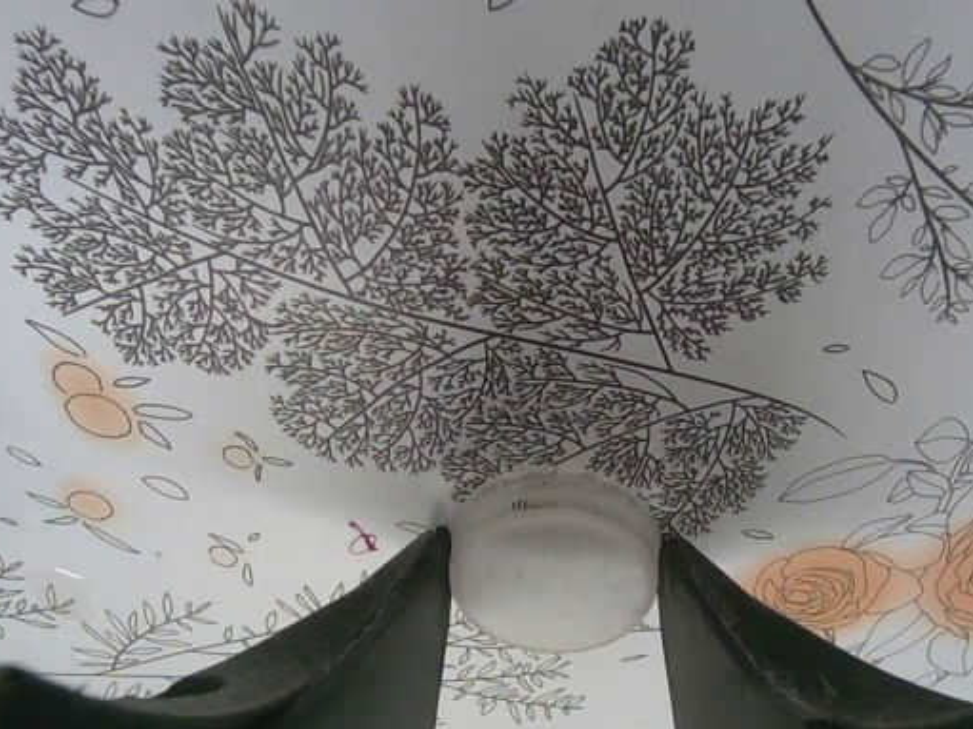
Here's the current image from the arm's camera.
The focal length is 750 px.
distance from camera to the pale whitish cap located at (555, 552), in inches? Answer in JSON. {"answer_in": 5.4}
